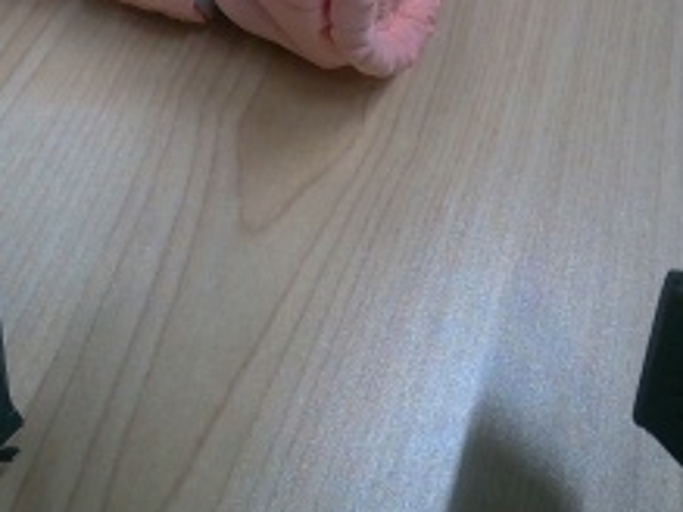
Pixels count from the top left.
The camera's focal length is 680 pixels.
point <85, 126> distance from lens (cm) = 12.0
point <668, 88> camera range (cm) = 15.6
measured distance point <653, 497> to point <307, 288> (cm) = 6.3
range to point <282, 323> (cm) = 11.0
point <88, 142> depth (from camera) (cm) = 11.9
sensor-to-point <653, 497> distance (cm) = 11.0
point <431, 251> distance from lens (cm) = 12.3
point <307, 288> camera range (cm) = 11.4
